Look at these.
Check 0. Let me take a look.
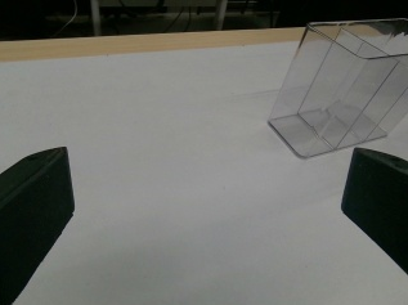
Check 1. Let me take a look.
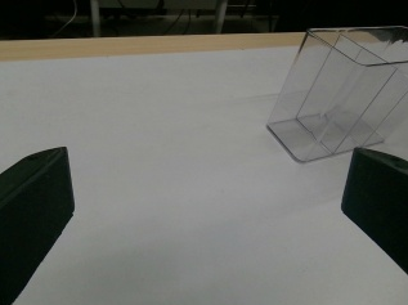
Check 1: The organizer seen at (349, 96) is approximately 0.16 metres in width.
